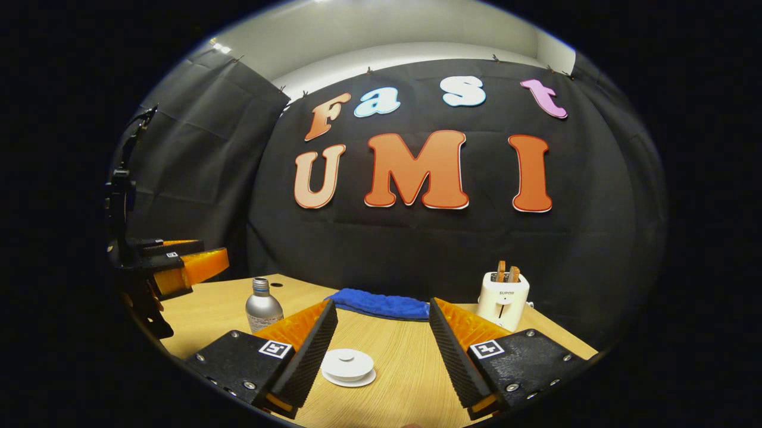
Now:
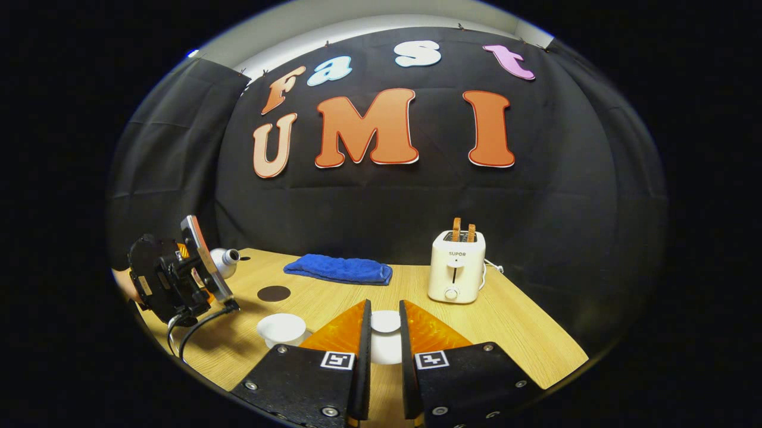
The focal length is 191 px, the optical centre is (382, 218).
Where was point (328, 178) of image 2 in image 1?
[377, 217]
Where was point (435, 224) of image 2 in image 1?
[478, 266]
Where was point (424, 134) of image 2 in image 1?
[473, 179]
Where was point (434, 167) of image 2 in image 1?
[481, 212]
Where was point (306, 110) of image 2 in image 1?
[354, 143]
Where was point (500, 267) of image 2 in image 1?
[531, 303]
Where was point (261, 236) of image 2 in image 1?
[295, 265]
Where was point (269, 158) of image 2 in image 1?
[313, 188]
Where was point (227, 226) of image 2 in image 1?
[258, 249]
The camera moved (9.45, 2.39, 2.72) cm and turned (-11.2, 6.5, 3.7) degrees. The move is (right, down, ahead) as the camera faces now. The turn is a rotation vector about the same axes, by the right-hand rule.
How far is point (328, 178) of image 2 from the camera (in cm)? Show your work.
In image 1: (377, 217)
Lens distortion: too large to triangulate
Estimated depth ≈ 68.1 cm
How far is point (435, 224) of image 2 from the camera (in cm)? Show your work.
In image 1: (478, 266)
Lens distortion: too large to triangulate
Estimated depth ≈ 60.8 cm
